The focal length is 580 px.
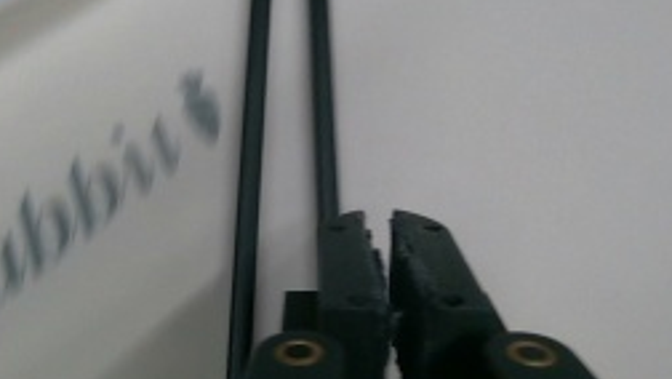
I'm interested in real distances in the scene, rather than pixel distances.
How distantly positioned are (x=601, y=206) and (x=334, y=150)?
7.3 cm

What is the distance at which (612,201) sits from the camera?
0.515ft

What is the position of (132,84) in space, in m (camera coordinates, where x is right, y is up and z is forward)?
(-0.053, 0.027, 0.151)

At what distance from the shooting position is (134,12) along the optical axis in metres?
0.161

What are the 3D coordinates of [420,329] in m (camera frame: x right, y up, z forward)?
(0.011, -0.018, 0.075)

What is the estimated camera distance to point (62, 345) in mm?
122

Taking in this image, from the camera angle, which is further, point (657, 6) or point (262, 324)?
point (657, 6)

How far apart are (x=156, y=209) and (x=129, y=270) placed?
1.6 centimetres

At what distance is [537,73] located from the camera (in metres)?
0.172

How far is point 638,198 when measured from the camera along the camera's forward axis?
0.520 ft

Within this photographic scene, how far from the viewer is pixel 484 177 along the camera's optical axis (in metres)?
0.154

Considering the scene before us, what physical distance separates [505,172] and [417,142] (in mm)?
25

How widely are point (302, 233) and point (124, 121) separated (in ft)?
0.176

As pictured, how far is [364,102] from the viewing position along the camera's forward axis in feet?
0.522

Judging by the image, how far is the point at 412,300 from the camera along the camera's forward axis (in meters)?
0.080

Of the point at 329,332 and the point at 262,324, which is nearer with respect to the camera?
the point at 329,332

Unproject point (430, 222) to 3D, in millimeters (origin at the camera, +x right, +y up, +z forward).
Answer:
(16, -6, 97)

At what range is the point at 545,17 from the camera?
18.2 centimetres

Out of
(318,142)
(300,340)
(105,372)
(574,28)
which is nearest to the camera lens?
(300,340)

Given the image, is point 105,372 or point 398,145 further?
point 398,145

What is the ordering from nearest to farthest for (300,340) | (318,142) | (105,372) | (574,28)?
(300,340)
(105,372)
(318,142)
(574,28)

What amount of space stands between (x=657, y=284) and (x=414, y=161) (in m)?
0.070

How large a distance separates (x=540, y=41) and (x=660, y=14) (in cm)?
4.6
